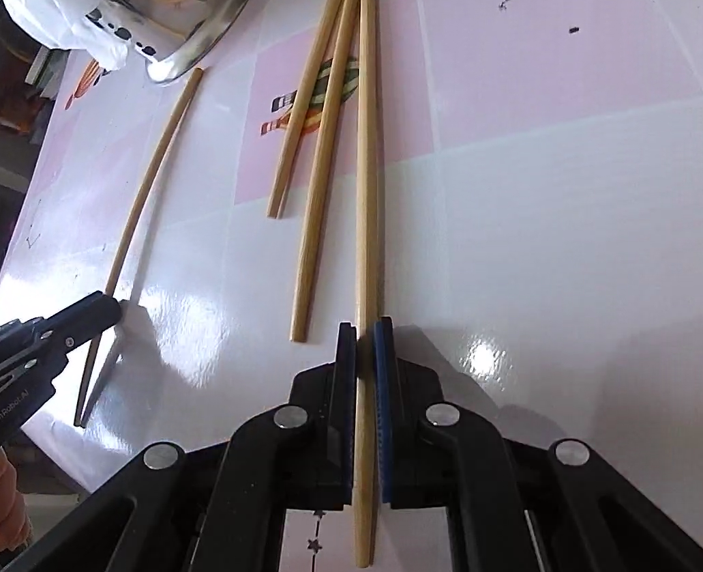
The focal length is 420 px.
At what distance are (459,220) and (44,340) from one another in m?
0.202

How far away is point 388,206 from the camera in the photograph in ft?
0.476

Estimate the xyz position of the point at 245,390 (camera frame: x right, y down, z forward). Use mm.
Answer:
(-42, 42, 161)

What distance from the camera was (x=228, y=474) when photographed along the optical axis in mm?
67

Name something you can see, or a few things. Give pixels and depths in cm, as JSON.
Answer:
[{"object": "holder", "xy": [181, 8], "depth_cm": 21.5}, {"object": "pink table", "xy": [571, 206], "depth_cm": 11.2}]

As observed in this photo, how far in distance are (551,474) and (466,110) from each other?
0.120m

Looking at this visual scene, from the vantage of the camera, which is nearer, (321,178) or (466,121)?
(466,121)

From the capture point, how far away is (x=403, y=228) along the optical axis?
0.459 ft

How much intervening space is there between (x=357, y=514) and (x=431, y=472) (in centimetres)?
5.9

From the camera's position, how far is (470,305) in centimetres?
12.3

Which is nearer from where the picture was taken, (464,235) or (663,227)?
(663,227)

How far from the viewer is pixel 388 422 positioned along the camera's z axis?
0.285ft

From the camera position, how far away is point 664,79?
98mm

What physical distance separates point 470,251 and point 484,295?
0.049ft

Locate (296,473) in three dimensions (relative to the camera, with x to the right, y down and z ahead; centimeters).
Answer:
(-1.1, 3.7, 7.6)

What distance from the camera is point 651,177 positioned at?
9.9 cm

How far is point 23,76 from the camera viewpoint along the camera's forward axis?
837mm

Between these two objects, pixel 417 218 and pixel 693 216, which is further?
pixel 417 218
